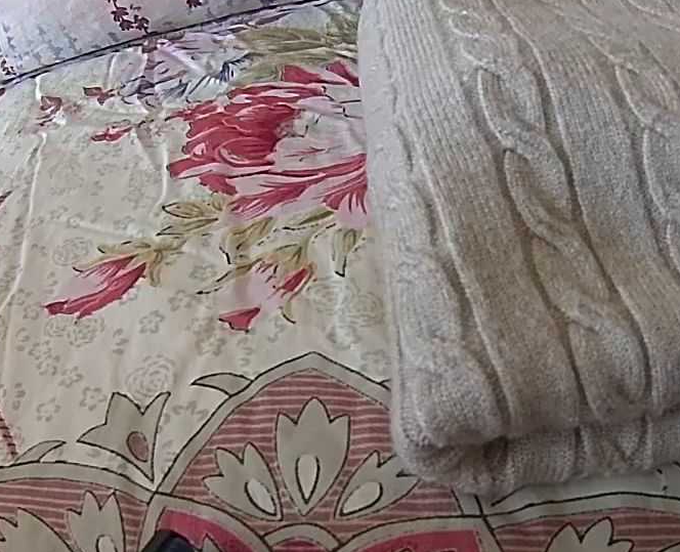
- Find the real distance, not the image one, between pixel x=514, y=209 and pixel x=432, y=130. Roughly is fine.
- Around 23 millimetres.
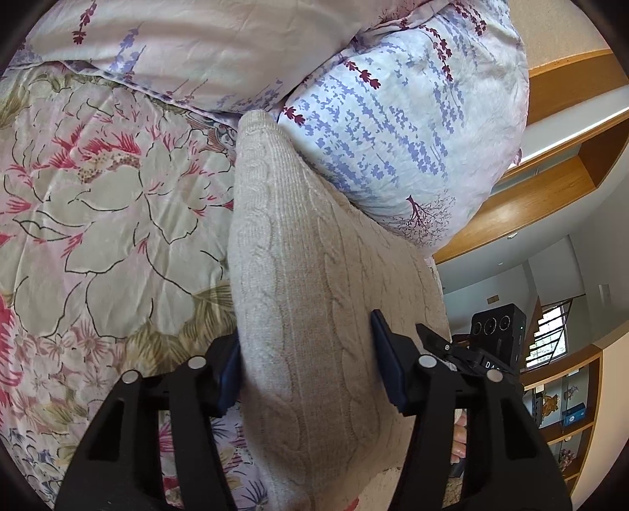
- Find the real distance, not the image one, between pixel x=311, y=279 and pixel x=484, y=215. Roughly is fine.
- Around 1644 millimetres.
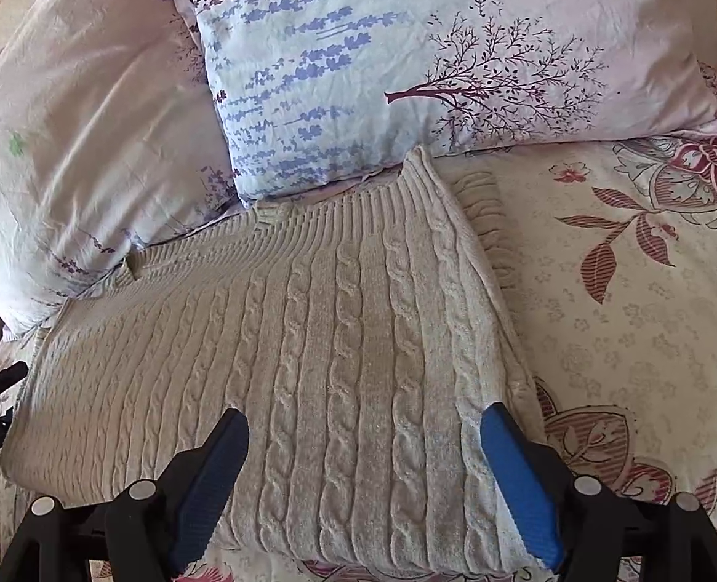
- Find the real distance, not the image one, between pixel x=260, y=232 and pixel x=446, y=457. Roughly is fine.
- Around 213 millimetres.
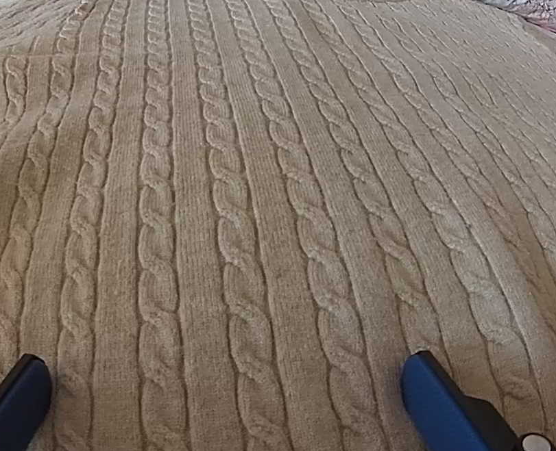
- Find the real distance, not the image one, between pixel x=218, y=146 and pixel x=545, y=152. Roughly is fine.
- Around 167 millimetres.
